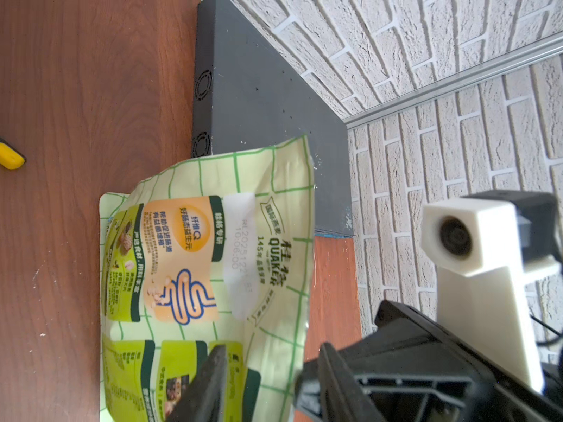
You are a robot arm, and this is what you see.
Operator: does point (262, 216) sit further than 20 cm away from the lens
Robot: No.
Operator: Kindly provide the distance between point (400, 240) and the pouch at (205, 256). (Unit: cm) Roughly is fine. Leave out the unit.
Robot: 68
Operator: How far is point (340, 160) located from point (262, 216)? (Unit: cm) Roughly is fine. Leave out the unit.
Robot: 51
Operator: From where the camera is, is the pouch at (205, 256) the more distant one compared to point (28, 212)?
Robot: No.
